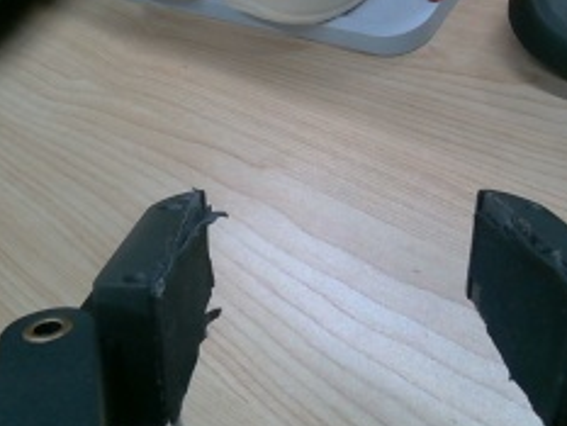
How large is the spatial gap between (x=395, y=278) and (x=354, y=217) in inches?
1.28

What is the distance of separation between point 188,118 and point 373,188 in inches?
4.43

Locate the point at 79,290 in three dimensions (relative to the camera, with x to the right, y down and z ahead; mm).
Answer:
(-91, 35, 239)

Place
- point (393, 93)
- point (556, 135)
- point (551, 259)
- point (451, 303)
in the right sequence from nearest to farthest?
point (551, 259) → point (451, 303) → point (556, 135) → point (393, 93)

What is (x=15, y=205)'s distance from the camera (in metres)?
0.283

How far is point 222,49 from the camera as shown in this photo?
0.303 meters

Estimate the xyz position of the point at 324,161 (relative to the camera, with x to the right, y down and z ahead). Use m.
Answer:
(0.019, -0.023, 0.238)

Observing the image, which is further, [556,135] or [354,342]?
[556,135]

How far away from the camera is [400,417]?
17.2 cm

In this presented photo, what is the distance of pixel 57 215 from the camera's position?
269mm

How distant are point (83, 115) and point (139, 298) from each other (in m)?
0.265

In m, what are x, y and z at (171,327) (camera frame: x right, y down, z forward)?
(-0.016, 0.016, 0.076)

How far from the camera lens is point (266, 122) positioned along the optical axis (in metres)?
0.262

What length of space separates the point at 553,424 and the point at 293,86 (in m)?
0.219

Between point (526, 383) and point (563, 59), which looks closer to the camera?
point (526, 383)

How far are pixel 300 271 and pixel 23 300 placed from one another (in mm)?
132

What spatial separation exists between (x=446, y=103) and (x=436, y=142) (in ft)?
0.073

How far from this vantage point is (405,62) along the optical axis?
256mm

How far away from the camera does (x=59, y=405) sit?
0.187ft

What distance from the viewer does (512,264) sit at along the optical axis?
86 millimetres

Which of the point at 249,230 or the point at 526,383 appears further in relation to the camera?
the point at 249,230

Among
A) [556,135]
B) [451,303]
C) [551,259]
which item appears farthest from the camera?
[556,135]

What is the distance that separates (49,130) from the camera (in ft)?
1.015
